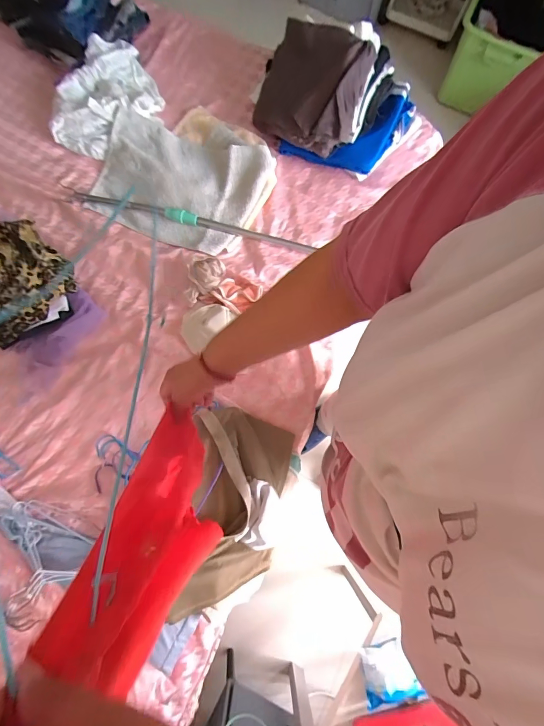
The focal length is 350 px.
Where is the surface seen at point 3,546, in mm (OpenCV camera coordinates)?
(-563, 384, 726)

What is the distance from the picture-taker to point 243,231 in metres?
0.94

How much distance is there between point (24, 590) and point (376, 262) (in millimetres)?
872

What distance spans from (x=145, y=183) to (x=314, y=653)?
1550mm

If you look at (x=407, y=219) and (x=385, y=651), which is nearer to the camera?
(x=407, y=219)

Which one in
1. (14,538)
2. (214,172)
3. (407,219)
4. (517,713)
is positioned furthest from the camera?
(214,172)

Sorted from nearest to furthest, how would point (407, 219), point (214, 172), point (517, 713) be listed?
point (517, 713) < point (407, 219) < point (214, 172)

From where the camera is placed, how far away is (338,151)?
94.6cm

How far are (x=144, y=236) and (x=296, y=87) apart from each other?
0.61 m

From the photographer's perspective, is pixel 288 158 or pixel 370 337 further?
pixel 288 158

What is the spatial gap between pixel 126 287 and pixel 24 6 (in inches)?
34.65

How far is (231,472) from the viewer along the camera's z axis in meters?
0.78

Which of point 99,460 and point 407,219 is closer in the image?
point 407,219

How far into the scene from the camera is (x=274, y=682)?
1125 mm

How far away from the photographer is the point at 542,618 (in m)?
0.15

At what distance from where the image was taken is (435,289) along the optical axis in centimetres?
20.9

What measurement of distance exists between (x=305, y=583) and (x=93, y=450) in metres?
0.85

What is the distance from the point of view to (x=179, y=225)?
942mm

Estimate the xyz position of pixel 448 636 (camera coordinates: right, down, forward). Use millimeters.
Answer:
(96, 149, 189)

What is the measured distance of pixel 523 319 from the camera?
161mm

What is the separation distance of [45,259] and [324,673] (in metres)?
1.47

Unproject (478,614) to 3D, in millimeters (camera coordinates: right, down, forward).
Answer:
(105, 128, 177)

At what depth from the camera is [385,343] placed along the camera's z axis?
0.794ft
